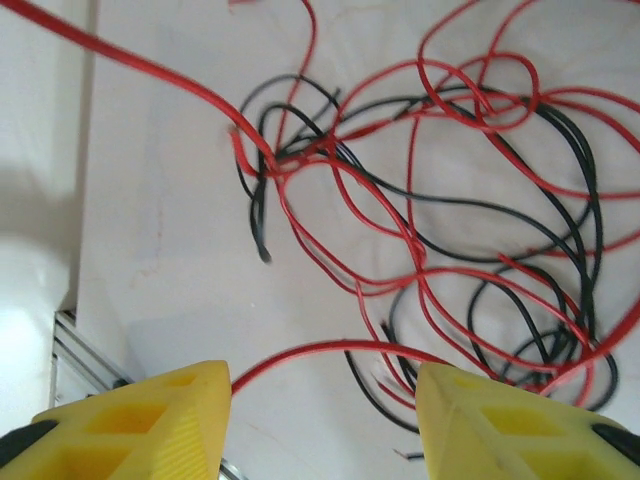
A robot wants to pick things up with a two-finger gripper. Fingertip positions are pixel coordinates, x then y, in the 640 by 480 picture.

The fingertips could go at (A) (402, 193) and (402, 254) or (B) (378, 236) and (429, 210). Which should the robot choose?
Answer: B

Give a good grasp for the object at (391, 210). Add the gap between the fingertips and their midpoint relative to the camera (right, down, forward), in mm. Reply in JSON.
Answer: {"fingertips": [[366, 209], [409, 184]], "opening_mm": 36, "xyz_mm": [47, -29, 265]}

